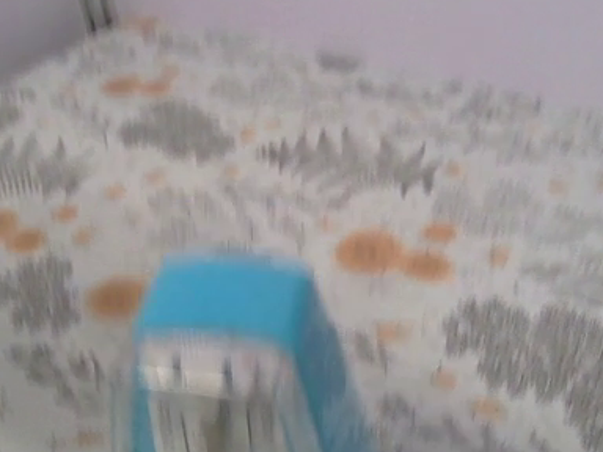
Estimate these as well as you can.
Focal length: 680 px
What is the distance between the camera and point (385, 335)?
Roughly 406 millimetres from the viewpoint.

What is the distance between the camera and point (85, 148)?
Roughly 604 millimetres from the viewpoint.

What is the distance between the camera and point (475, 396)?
Roughly 367 millimetres from the viewpoint.

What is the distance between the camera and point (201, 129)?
Roughly 620 millimetres from the viewpoint.

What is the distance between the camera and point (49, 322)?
Roughly 428 millimetres from the viewpoint.

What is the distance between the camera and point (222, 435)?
Roughly 148 millimetres from the viewpoint.

